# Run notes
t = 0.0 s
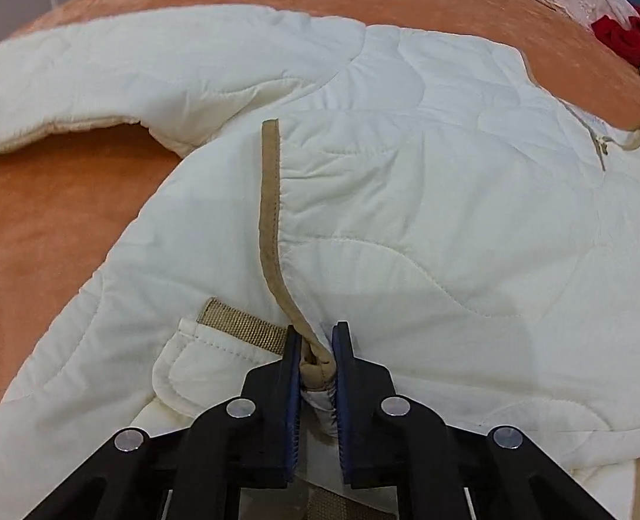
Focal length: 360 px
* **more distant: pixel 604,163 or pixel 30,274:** Pixel 604,163.
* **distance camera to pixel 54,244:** 14 centimeters.
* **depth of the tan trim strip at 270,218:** 12 centimeters.
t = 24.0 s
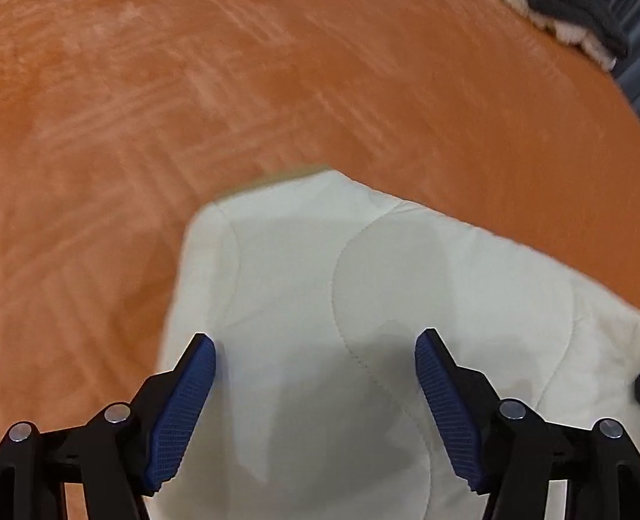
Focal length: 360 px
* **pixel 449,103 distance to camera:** 37 centimeters.
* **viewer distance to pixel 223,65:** 30 centimeters.
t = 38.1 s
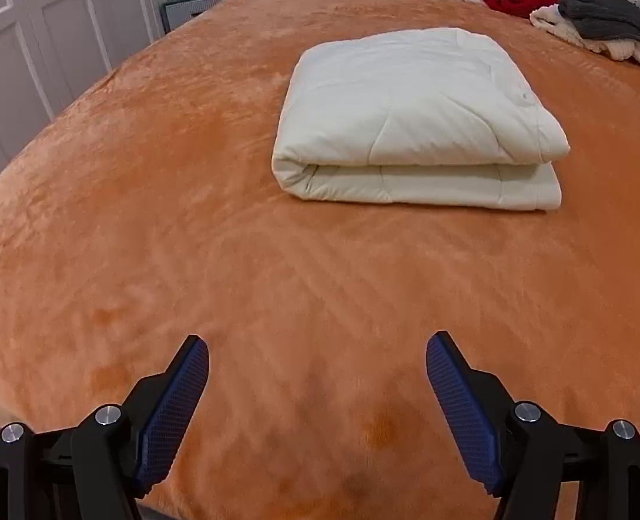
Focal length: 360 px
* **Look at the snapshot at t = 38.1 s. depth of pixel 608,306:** 23 centimeters.
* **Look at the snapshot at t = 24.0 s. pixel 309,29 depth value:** 36 centimeters.
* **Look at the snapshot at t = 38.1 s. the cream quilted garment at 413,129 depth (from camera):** 26 centimeters.
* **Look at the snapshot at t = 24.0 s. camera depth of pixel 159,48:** 29 centimeters.
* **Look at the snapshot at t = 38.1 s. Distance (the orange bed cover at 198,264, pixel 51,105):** 132 centimeters.
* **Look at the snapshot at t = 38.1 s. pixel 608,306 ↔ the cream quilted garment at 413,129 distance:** 22 centimeters.
